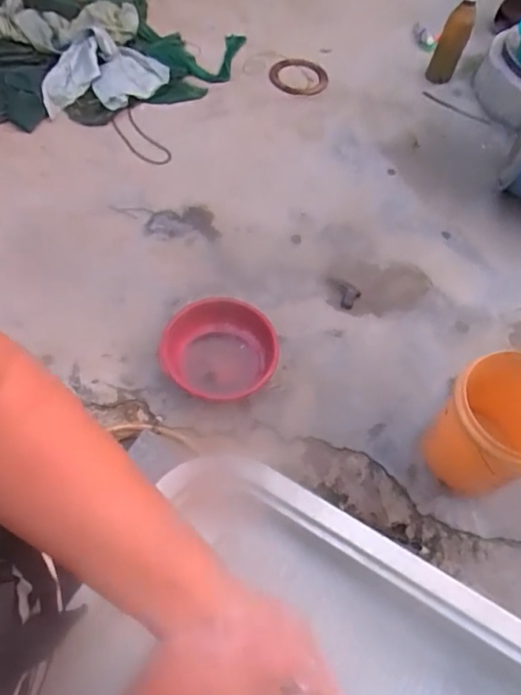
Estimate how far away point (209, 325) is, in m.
1.637
